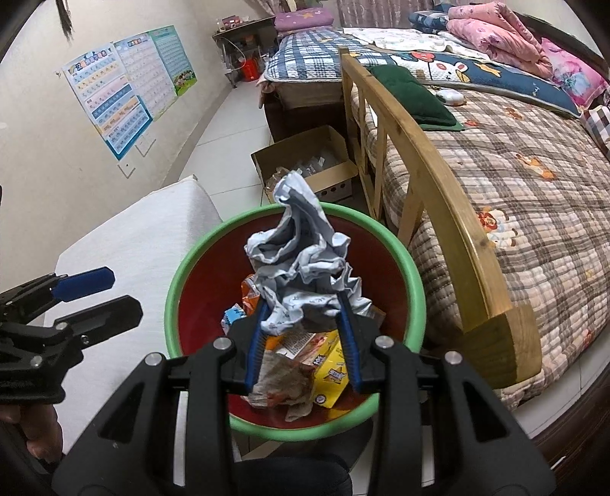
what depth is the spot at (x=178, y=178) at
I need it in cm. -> 125.6 centimetres
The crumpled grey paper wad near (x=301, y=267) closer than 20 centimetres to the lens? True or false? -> true
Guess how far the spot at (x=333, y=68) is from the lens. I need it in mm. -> 597 millimetres
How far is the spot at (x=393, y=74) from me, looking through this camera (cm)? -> 49.9 centimetres
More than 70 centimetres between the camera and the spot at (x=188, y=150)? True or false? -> true
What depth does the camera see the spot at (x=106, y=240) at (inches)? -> 14.2 inches
